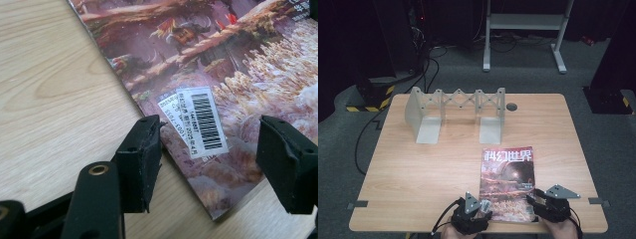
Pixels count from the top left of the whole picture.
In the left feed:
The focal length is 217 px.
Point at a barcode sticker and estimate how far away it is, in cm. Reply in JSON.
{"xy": [202, 121], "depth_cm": 9.9}
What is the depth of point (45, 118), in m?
0.109
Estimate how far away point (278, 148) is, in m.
0.076
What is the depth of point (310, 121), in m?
0.129
